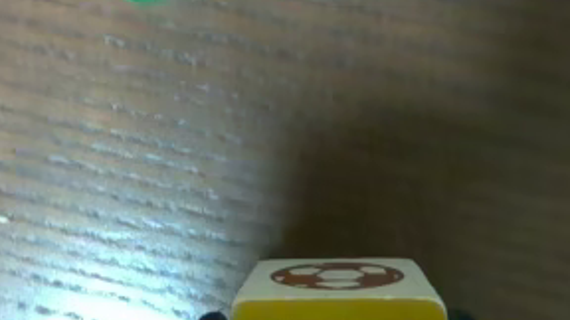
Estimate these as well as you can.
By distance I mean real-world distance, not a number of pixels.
The segment joining point (347, 34) and point (529, 224) has a length of 48 millimetres.
Point (189, 91) lies at a distance from point (192, 259) of about 31 millimetres.
The direct distance between point (521, 93) and point (230, 285) works out to 64 millimetres.
Point (230, 285) sits 119 millimetres from the camera.
Measured from the camera, point (192, 259) is 120 millimetres away.
Seen from the camera, point (521, 93) lies at a depth of 115 millimetres.
